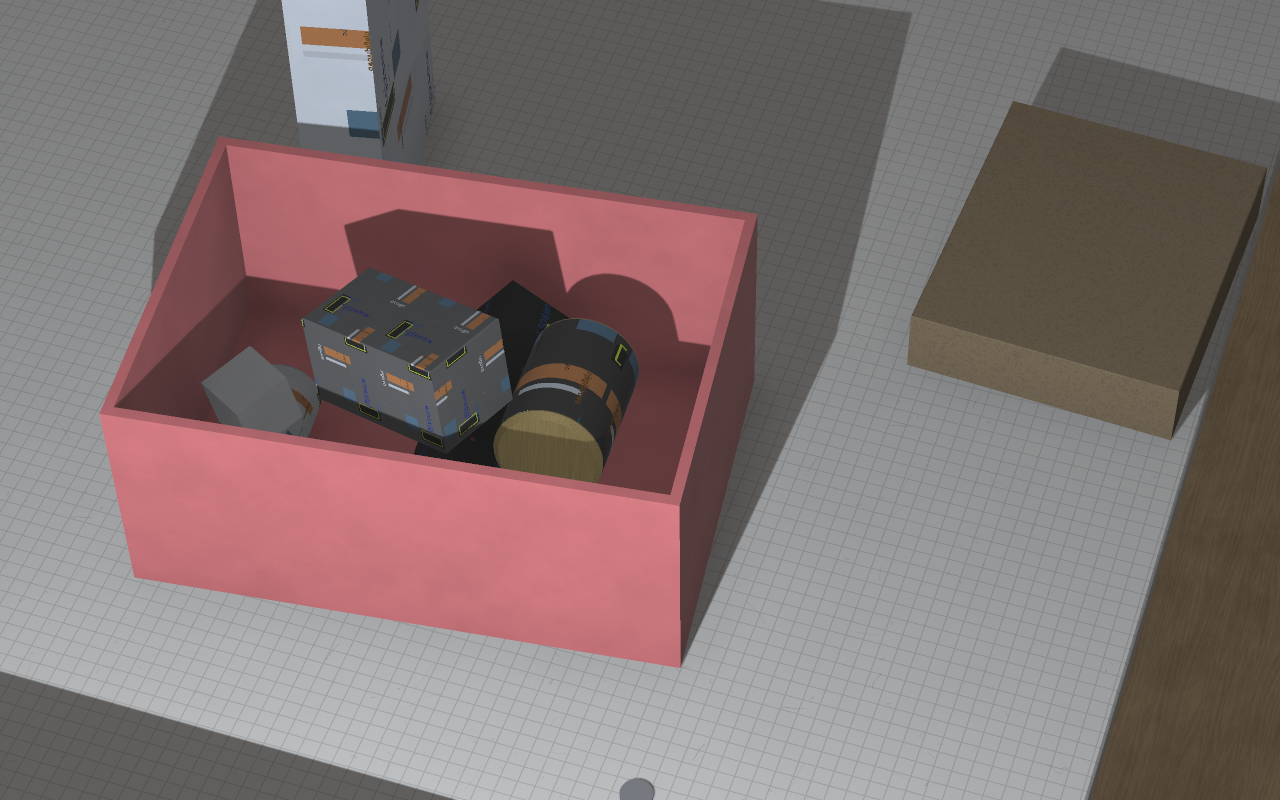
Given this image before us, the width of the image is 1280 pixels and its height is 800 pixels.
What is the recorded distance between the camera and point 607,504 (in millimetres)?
2003

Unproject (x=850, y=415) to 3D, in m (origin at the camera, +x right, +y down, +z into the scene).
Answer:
(0.149, 0.011, 2.261)

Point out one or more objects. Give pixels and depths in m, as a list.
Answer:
- block (252, 394): 2.148 m
- box (1087, 269): 2.280 m

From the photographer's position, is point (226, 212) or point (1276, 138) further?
point (1276, 138)

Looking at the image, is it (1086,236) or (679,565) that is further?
(1086,236)

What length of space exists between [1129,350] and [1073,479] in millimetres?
99

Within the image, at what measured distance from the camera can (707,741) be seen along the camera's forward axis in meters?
2.078

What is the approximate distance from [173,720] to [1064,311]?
2.243 ft

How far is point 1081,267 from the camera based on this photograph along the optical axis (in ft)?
7.485

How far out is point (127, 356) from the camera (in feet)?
6.818

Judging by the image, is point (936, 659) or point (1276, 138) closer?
point (936, 659)

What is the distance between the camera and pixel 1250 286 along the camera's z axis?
3630 mm

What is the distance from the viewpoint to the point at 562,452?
207.6 cm

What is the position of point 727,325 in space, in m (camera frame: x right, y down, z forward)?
(0.057, -0.049, 2.089)

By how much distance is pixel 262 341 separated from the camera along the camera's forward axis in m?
2.311

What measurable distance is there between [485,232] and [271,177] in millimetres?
154

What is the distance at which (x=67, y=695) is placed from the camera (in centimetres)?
210.9

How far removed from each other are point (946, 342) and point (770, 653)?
0.920ft
